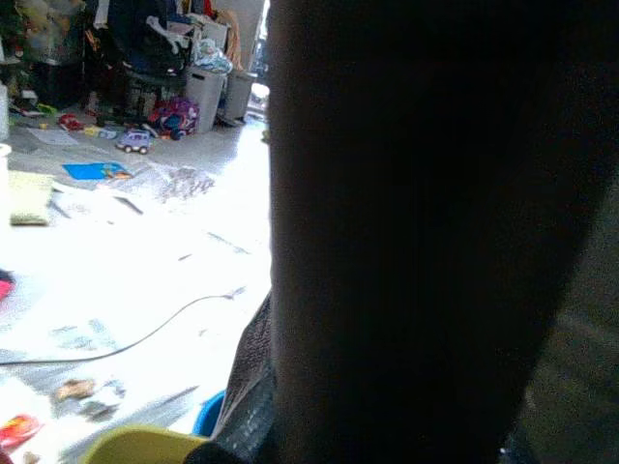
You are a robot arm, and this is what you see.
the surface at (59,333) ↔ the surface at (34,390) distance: 19 cm
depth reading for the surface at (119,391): 97 cm
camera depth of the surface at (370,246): 6 cm
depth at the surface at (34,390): 92 cm
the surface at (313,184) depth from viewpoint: 6 cm
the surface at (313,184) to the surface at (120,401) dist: 109 cm
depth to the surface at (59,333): 108 cm
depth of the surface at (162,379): 104 cm
